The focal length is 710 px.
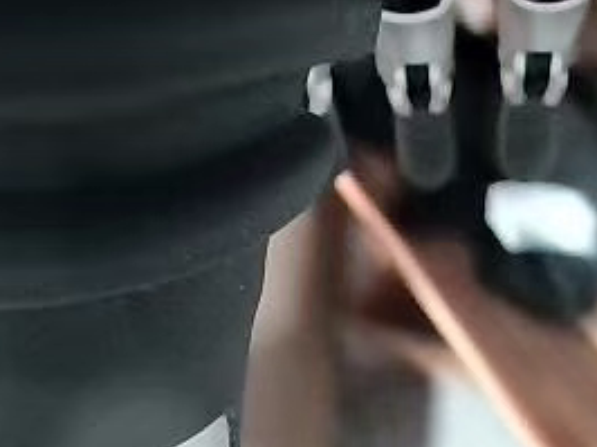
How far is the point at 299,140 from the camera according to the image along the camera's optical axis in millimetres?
68

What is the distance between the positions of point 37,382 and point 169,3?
0.033 m

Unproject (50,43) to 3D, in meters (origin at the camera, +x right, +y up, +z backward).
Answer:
(-0.015, 0.011, -0.051)

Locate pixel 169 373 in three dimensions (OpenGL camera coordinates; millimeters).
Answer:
(-12, -14, -68)

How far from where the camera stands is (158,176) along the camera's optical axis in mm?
59

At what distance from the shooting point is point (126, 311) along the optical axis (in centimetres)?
6.3

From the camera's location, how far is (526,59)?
0.507 ft

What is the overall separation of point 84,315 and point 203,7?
2.6 centimetres

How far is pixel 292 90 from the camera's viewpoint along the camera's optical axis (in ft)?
0.219

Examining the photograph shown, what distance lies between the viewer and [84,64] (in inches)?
2.06

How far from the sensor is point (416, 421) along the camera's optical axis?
0.645 m

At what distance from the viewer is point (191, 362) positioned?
0.069 metres

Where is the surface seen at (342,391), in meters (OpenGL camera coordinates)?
(0.041, -0.163, -0.677)

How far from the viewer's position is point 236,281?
0.226 feet
